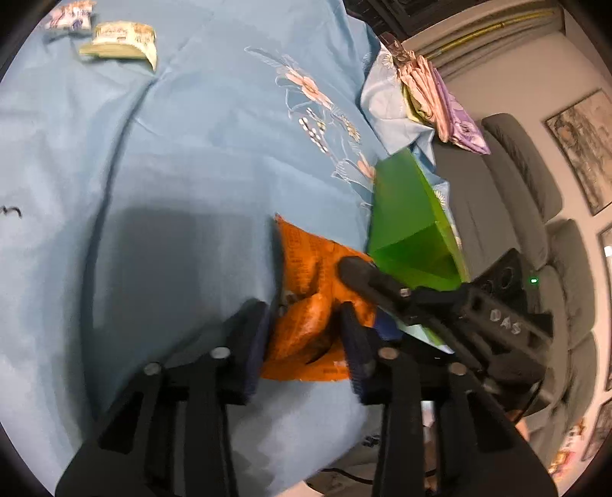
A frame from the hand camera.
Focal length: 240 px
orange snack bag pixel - x=306, y=275
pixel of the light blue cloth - x=191, y=152
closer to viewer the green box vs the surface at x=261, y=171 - The surface at x=261, y=171.
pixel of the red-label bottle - Not in view.
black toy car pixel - Not in the image.
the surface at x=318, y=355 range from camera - 0.118 m.
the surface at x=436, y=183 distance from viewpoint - 0.595 m.
